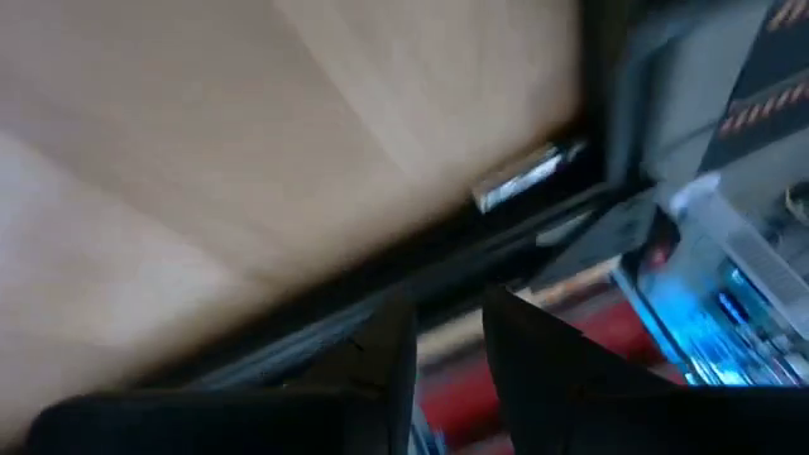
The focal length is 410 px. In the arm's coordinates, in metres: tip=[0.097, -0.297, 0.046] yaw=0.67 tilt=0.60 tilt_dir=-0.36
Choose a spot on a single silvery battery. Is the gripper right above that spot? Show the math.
Single silvery battery: pixel (517, 177)
Going straight down, the gripper lands at: (393, 184)
Offset right in the picture ~ 0.046 m
Offset up in the picture ~ -0.007 m
Picture right, in the arm's axes = (cos(yaw), sin(yaw)) = (cos(0.67), sin(0.67)) = (0.784, 0.621)
Picture up, in the arm's axes = (-sin(yaw), cos(yaw)) = (-0.621, 0.784)
Move = offset right * picture right + offset up * picture up = 0.046 * (0.784, 0.621) + (-0.007) * (-0.621, 0.784) = (0.040, 0.023) m
Target = tip + move = (0.097, -0.297) + (0.040, 0.023) = (0.137, -0.274) m
Distance to move = sqrt(0.040**2 + 0.023**2) = 0.046 m
Lined up (within 0.02 m)? 0.046 >= 0.02, so no
